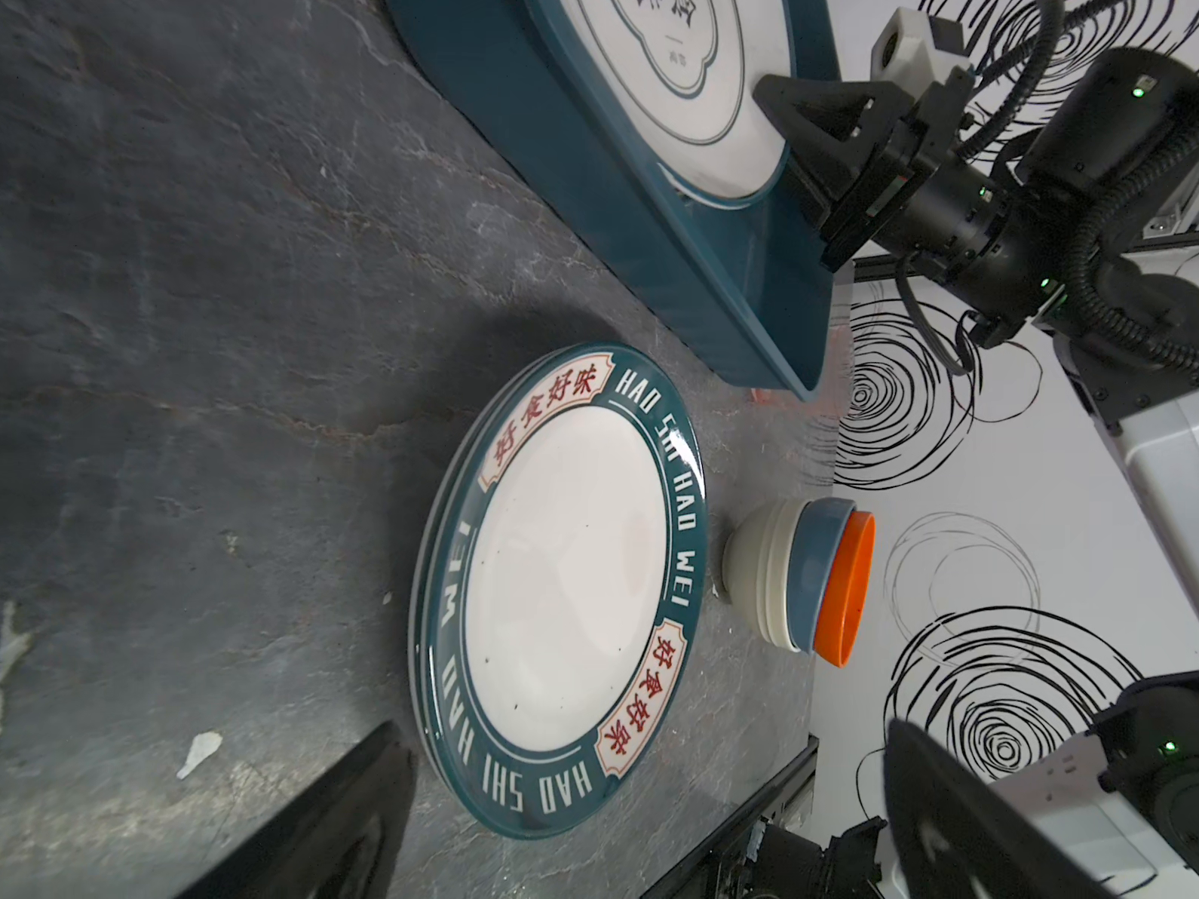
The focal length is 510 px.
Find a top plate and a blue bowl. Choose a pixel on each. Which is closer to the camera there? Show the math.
Top plate: pixel (561, 564), depth ≈ 24.0 cm
Blue bowl: pixel (828, 513), depth ≈ 37.7 cm
Depths: 24.0 < 37.7
Closer to the camera: top plate
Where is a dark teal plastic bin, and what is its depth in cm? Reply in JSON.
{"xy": [561, 142], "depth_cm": 17.2}
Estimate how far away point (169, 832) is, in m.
0.127
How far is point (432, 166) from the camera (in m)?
0.180
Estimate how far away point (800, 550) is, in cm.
36.8
